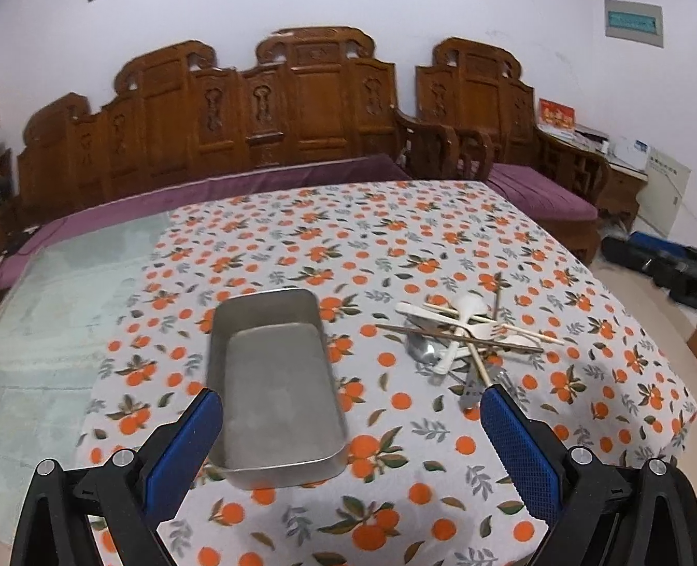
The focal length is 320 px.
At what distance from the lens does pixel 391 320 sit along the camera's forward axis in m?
0.403

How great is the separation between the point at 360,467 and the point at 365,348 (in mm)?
147

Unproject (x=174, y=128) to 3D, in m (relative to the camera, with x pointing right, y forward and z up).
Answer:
(-0.774, 1.151, 0.699)

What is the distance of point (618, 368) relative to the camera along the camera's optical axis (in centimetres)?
31.4

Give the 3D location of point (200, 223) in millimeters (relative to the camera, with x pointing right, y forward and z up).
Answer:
(-324, 641, 133)

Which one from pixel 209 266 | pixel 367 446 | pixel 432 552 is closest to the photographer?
pixel 432 552

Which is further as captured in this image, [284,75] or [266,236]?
[284,75]

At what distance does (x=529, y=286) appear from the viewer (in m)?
0.458

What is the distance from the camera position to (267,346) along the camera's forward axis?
1.198 ft

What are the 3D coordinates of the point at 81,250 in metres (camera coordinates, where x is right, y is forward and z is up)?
(-0.679, 0.598, 0.095)

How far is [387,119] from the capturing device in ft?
4.275

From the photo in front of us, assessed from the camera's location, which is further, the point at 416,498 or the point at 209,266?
the point at 209,266

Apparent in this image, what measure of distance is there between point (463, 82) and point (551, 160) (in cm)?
58.9

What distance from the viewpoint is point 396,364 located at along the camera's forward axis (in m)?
0.348

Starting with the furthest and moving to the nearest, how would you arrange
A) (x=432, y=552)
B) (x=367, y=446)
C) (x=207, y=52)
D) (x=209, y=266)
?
(x=207, y=52), (x=209, y=266), (x=367, y=446), (x=432, y=552)

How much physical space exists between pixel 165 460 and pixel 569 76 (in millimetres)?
2205

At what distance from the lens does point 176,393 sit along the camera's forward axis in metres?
0.309

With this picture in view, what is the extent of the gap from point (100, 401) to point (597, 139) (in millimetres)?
2301

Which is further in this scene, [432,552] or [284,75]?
[284,75]

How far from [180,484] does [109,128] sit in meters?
1.681

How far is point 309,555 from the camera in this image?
7.28 inches

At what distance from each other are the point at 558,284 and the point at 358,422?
41.7cm

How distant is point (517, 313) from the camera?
0.409m
